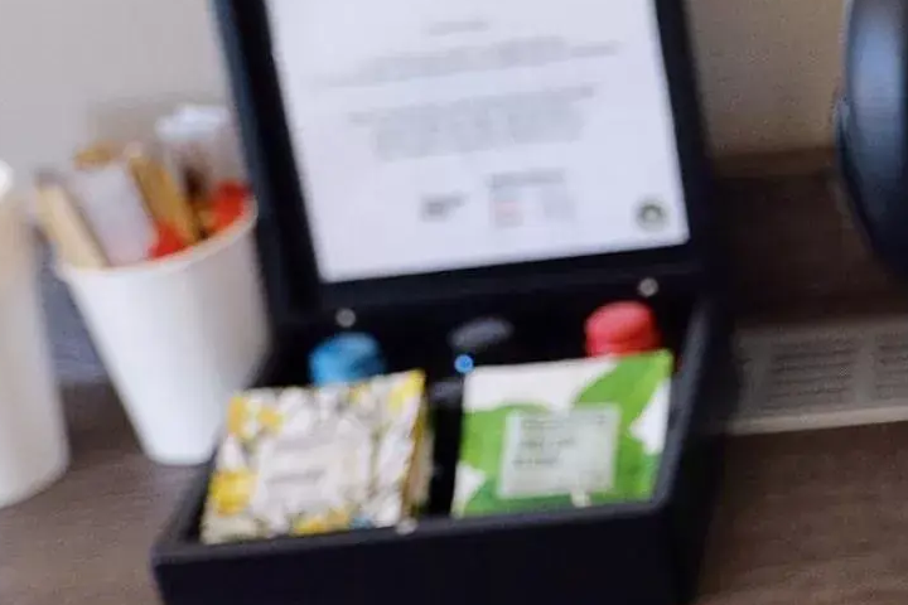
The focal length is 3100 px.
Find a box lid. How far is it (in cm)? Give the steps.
Location: (459, 76)
Edges: (216, 14), (703, 134)
Size in the image = √((703 − 216)² + (134 − 14)²) = 502 px
True size ≈ 18.7 cm
Distance from the camera = focal length × true size / size in the image = 3100 × 18.7 / 502 = 115.5 cm
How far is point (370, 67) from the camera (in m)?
1.157
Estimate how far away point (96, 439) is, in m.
1.203
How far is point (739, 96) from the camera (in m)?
1.199
